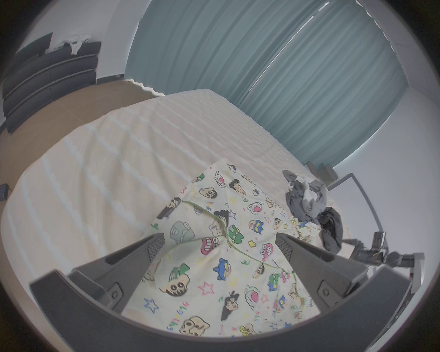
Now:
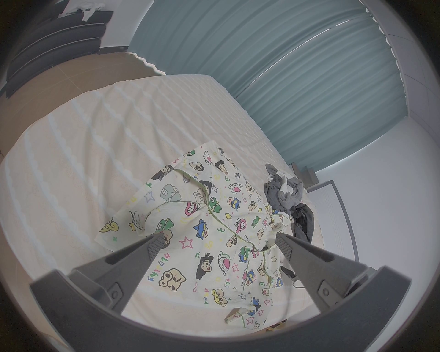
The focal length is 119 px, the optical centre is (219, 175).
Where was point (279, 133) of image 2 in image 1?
[288, 133]
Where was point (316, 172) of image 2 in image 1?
[334, 168]
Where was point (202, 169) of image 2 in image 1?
[215, 195]
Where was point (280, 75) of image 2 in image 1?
[278, 75]
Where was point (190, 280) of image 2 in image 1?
[214, 326]
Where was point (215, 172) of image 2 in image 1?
[231, 194]
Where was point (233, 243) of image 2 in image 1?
[260, 272]
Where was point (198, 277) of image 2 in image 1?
[223, 318]
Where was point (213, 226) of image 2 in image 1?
[236, 260]
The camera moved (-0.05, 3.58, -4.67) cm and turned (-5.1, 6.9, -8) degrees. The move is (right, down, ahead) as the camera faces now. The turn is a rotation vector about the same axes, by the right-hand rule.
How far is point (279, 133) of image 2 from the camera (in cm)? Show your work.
In image 1: (288, 133)
Lens distortion: too large to triangulate
Depth ≈ 138.6 cm
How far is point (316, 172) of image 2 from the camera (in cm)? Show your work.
In image 1: (334, 168)
Lens distortion: too large to triangulate
Depth ≈ 161.2 cm
